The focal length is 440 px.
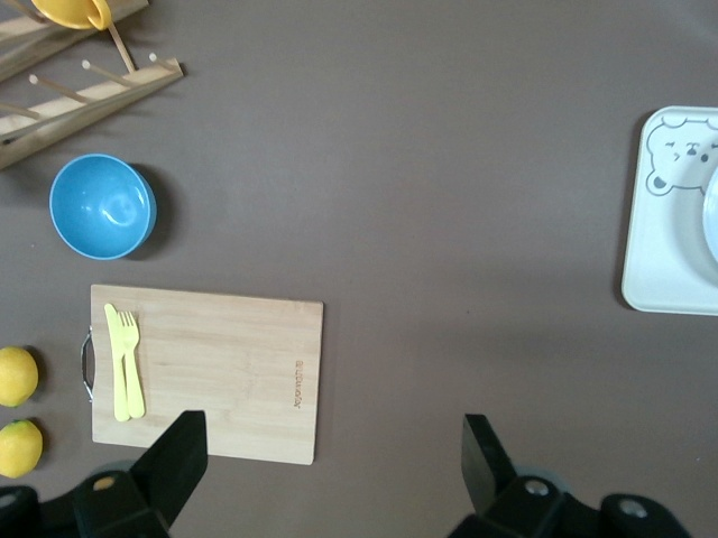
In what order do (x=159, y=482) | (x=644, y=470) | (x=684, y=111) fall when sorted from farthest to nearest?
(x=644, y=470)
(x=684, y=111)
(x=159, y=482)

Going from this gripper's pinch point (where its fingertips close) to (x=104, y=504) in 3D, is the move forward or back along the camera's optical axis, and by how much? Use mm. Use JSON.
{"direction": "back", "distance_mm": 66}

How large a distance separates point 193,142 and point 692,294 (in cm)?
70.7

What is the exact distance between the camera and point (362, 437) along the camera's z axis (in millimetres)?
629

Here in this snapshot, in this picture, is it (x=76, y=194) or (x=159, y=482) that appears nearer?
(x=159, y=482)

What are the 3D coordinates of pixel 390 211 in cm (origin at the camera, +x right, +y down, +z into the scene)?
(3.9, -8.5, 59.0)

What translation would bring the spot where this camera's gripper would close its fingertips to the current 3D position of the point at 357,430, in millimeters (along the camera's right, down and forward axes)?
(3, 165, 464)

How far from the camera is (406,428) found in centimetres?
62.5

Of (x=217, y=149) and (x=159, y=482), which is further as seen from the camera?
(x=217, y=149)

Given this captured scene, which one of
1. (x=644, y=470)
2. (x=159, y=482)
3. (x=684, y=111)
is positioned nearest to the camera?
(x=159, y=482)

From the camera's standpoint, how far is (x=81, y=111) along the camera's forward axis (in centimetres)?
55.4

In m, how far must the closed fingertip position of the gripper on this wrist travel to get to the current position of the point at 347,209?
0.453

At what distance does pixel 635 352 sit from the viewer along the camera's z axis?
59.8 centimetres

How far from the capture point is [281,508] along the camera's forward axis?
647 millimetres

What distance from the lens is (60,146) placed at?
0.599 m

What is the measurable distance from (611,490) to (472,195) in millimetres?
470

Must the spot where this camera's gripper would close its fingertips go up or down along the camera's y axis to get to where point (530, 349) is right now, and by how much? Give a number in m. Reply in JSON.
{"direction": "down", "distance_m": 0.043}

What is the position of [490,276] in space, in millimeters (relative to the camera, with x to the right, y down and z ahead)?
(175, 3, 595)

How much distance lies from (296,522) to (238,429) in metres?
0.171

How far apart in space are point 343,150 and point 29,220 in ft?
1.502

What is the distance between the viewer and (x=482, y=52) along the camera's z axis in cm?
56.1

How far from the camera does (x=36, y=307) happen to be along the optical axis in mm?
627

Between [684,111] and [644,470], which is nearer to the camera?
[684,111]

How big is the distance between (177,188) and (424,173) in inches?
13.35

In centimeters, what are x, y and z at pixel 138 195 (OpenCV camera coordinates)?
(-30.3, -10.6, 58.4)

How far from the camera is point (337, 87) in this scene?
57.4 centimetres

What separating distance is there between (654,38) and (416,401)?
1.872 feet
